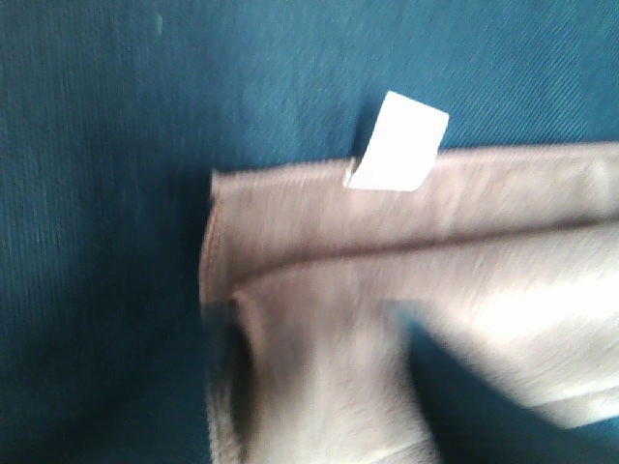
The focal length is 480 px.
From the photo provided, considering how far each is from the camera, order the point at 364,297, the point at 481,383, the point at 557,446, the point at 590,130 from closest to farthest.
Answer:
the point at 557,446
the point at 481,383
the point at 364,297
the point at 590,130

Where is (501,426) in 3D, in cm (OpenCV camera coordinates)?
(3.5, 4.0, 8.8)

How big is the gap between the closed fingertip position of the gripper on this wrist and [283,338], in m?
0.04

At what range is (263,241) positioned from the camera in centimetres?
16.5

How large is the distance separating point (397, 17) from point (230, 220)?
10.3cm

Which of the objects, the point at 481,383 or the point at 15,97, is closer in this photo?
the point at 481,383

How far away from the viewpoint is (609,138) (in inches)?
9.18

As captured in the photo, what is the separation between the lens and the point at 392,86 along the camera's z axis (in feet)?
0.61

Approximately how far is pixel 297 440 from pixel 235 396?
2.7 cm

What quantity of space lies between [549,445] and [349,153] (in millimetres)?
123

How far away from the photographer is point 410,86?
190 mm

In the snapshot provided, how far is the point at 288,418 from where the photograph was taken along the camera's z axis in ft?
0.53

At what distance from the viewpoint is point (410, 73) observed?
7.48 inches

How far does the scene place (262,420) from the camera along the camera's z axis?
0.16 m

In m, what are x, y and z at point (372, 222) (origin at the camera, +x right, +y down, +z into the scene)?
(0.025, 0.005, 0.182)

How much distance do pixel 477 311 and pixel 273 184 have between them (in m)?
0.10

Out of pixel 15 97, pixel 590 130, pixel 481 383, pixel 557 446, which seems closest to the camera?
pixel 557 446

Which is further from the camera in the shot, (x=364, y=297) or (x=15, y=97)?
(x=364, y=297)

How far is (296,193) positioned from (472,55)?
0.10 meters

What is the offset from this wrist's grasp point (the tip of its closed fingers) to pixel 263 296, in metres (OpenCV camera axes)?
(-0.015, -0.003, 0.041)

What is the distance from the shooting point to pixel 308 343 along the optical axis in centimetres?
16.5

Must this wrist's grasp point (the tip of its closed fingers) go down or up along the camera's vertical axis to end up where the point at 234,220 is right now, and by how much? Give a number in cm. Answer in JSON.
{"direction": "up", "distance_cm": 2.8}

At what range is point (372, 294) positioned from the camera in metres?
0.18

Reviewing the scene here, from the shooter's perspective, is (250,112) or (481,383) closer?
(481,383)

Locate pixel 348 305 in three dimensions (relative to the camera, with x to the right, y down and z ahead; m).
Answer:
(0.015, 0.035, 0.174)

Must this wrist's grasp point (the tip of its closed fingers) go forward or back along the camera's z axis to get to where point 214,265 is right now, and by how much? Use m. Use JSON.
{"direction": "forward", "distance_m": 0.037}
